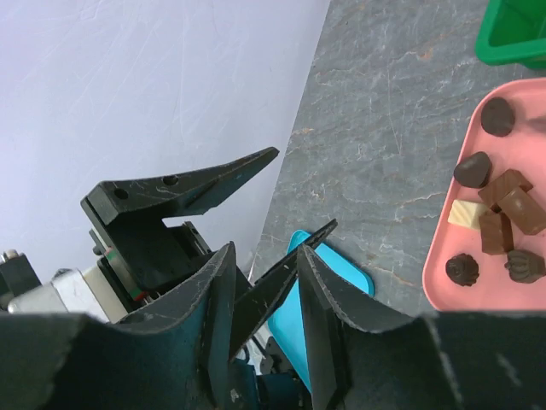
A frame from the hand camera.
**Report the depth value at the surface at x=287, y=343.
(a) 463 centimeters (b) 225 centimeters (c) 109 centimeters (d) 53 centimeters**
(d)

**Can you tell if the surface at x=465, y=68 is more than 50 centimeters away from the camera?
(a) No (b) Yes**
(a)

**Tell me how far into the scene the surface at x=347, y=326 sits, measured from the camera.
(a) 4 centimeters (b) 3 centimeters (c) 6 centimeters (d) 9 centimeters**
(c)

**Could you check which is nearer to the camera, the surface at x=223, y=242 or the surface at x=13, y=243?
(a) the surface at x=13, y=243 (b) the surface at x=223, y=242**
(a)

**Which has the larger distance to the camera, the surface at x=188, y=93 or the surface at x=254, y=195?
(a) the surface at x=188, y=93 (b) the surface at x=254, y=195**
(b)

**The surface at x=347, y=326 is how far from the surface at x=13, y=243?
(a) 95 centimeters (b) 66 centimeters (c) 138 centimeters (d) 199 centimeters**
(b)

